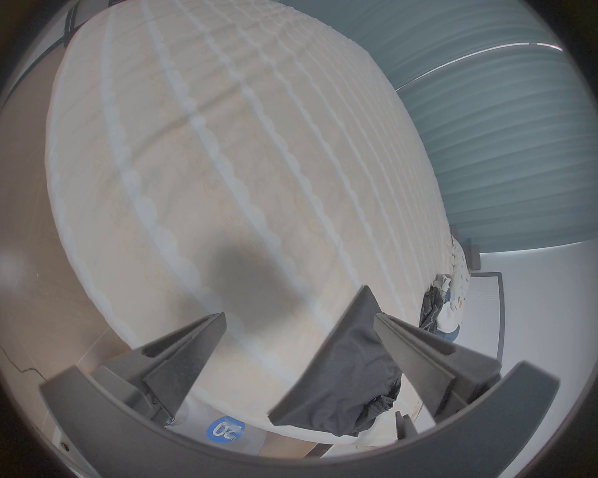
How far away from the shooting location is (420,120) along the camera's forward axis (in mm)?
911

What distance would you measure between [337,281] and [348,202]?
114mm

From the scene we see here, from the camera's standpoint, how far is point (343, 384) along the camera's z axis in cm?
17.0

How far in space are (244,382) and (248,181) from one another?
196 mm

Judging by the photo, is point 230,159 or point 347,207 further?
point 347,207

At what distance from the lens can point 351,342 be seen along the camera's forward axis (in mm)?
188

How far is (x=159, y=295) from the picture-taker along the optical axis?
0.09 meters

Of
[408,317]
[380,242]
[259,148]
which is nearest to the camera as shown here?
[259,148]

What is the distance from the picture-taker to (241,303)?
0.13m

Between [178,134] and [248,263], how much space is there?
0.445 ft

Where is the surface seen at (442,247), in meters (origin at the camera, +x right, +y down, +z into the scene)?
(0.780, 0.047, 0.690)

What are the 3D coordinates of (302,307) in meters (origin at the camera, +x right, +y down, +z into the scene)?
(0.004, 0.075, 0.167)

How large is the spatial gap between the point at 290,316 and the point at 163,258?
0.13m

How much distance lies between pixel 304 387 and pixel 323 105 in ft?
1.34

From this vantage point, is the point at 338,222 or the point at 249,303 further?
the point at 338,222

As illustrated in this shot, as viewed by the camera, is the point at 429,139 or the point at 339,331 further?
the point at 429,139

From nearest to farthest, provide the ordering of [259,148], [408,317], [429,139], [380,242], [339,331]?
[259,148] → [339,331] → [380,242] → [408,317] → [429,139]

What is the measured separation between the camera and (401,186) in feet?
1.24

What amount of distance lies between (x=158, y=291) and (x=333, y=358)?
0.650ft

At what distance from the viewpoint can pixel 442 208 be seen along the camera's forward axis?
33.37 inches

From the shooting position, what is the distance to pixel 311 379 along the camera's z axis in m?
0.15

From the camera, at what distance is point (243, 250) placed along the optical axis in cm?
13.8

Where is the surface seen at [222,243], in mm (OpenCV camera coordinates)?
(-64, 4, 128)
